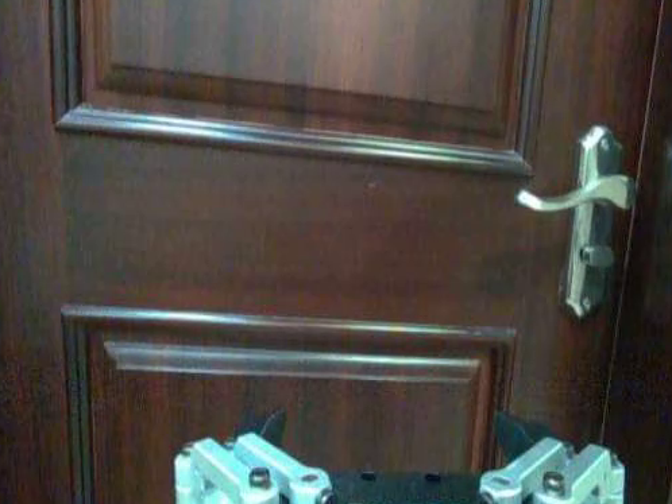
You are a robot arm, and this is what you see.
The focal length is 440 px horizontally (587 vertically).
Give me the range from the camera to the handle at [583, 206]. Roughly is fine.
16 inches
What's the camera's distance to the point at [68, 6]? Roughly is fine.
15 inches
What distance separates the point at [192, 365] from the camera? Roughly is fine.
17 inches
Estimate how far from the lens the point at [580, 413] is. Roughly is fine.
18 inches
